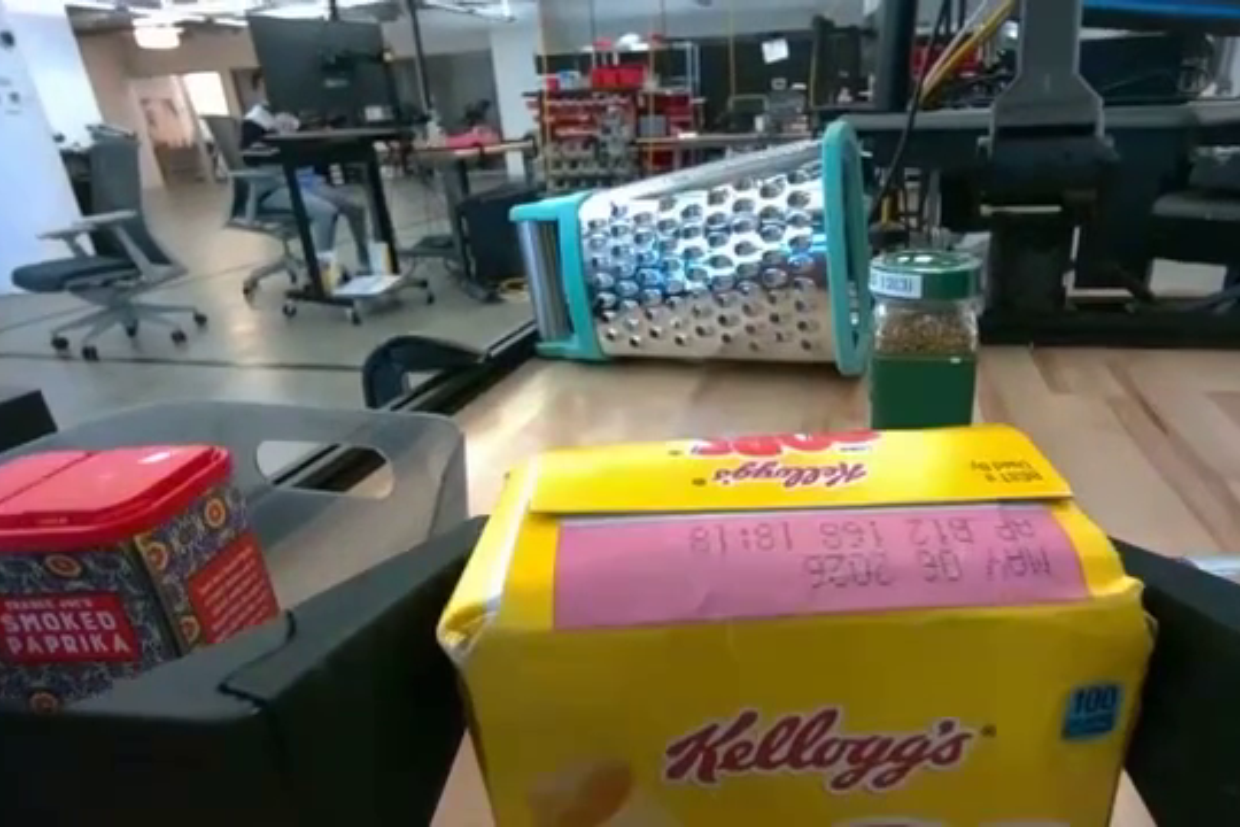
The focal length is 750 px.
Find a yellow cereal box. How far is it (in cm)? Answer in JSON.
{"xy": [786, 628], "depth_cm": 7.2}
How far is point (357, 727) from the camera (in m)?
0.070
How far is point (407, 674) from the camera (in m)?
0.079
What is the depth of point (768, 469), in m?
0.088
